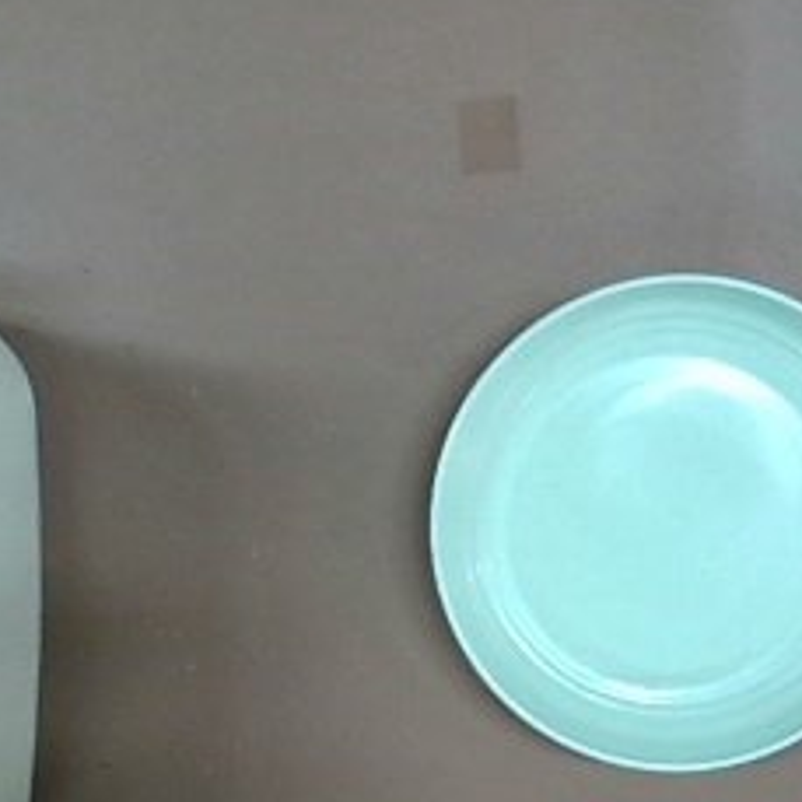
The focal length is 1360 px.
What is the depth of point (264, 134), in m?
0.544
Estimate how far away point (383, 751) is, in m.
0.573
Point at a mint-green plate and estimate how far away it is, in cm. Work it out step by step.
Location: (681, 474)
Opposite edges: (681, 274), (681, 768)
Apparent size = 768 - 274 = 494 px
True size ≈ 19.9 cm
Depth = focal length * true size / apparent size = 1360 * 19.9 / 494 = 54.8 cm
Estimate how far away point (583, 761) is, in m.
0.574
